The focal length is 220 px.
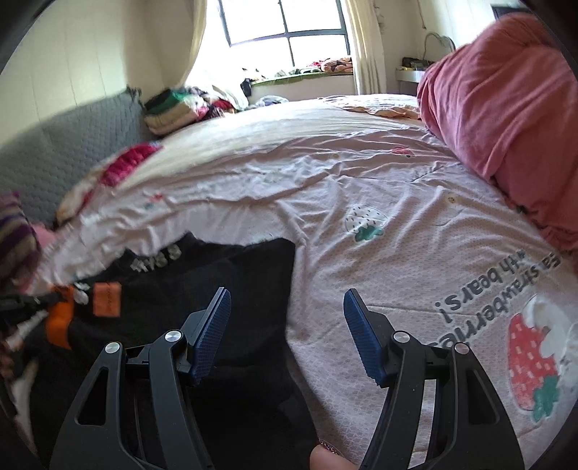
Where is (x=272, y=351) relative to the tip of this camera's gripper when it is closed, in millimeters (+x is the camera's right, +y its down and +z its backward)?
(-12, 50, -24)

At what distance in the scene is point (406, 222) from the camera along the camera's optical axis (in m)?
0.244

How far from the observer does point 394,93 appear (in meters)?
2.166

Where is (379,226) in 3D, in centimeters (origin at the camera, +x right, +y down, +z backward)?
(11.0, -1.4, -25.0)

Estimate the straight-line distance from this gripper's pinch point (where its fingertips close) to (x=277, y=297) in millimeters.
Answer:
66

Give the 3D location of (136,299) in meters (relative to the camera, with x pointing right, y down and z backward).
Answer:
(-0.195, 0.080, -0.231)

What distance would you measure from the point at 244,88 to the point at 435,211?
266.9 cm

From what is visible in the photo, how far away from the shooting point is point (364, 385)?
123 millimetres

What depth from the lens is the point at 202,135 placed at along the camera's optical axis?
1.034 meters

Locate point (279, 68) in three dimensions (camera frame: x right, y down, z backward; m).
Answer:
(-0.108, -2.230, -2.303)

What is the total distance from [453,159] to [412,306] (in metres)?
0.401

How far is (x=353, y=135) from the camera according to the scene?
51.0 centimetres

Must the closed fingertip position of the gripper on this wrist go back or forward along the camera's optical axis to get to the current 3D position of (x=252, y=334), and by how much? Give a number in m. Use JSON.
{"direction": "forward", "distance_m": 0.037}

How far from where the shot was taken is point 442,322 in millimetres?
145

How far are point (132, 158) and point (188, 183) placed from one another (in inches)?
28.17

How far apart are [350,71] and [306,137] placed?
2.424 m

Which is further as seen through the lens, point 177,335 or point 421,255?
point 421,255

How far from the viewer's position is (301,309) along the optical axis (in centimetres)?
19.2

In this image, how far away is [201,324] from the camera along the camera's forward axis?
82 millimetres

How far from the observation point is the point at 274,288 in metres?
0.202

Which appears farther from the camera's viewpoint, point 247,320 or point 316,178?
point 316,178

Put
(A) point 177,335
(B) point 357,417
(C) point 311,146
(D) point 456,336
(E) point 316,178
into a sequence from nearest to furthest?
(A) point 177,335
(B) point 357,417
(D) point 456,336
(E) point 316,178
(C) point 311,146

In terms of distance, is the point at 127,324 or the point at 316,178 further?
the point at 316,178

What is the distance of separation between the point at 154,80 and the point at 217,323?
2.986 meters

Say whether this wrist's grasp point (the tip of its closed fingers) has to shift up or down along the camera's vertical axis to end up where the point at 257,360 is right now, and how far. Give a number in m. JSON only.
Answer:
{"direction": "down", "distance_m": 0.056}

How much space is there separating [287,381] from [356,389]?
49 millimetres

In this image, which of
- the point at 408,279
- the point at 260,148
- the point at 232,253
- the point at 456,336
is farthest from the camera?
the point at 260,148
